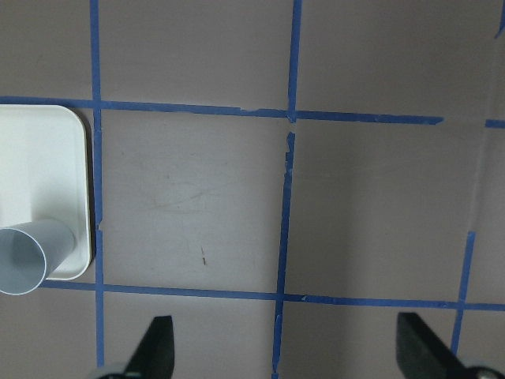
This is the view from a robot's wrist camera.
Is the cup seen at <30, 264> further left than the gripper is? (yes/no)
Yes.
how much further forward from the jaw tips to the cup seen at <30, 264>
Approximately 278 millimeters.
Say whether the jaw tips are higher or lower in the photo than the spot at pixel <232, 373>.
Higher.
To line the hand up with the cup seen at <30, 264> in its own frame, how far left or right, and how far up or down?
Left 289 millimeters and down 65 millimeters.
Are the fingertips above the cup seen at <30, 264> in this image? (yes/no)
No.
